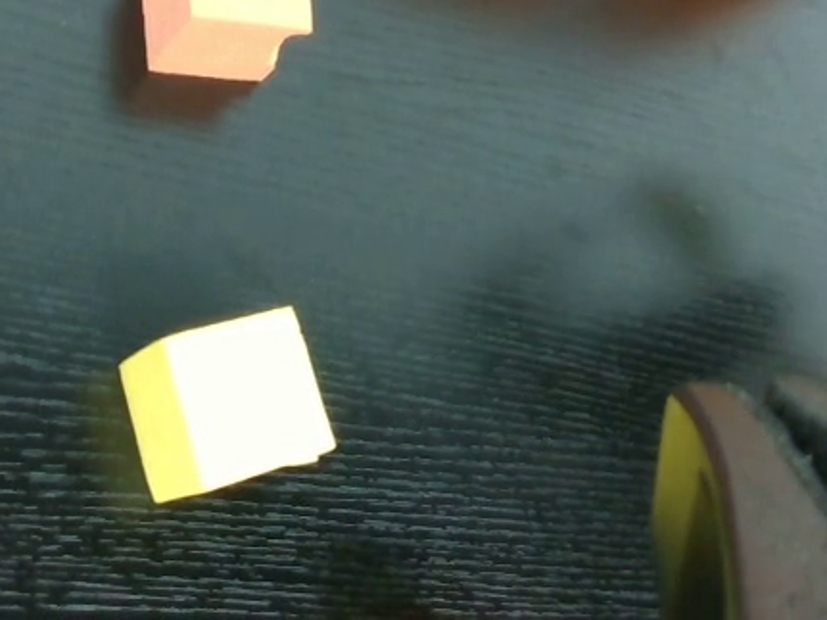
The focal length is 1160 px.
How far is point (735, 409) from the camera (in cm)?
10.6
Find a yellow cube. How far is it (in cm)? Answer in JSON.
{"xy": [221, 398], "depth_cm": 28.2}
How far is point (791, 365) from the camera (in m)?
0.415
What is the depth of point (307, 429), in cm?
28.9
